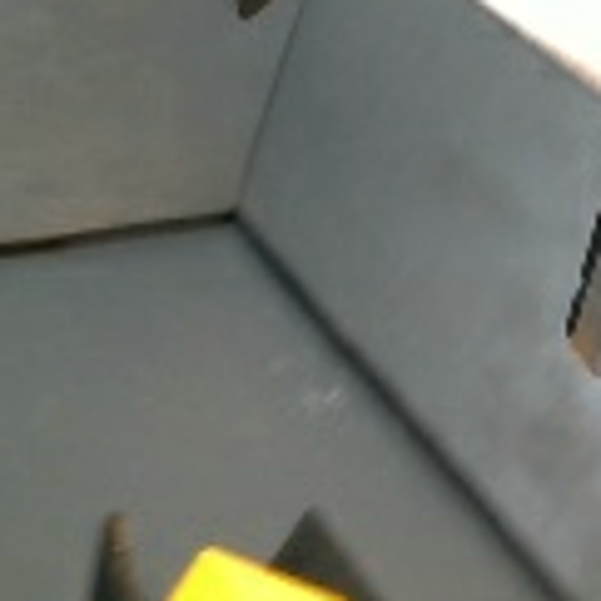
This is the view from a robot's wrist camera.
Question: From where the camera sits, does pixel (230, 548) lie nearer than pixel (52, 171)? Reply YES or NO.
Answer: YES

Question: Could you estimate how far pixel (489, 449) is from the camera?
Answer: ~413 mm

Question: distance from camera to pixel (533, 201)?
Answer: ~461 mm

Question: Pixel (449, 365) — depth?
Answer: ~438 mm

Question: Tell me how far into the scene pixel (96, 310) sits, measured from the camera.
Answer: ~425 mm

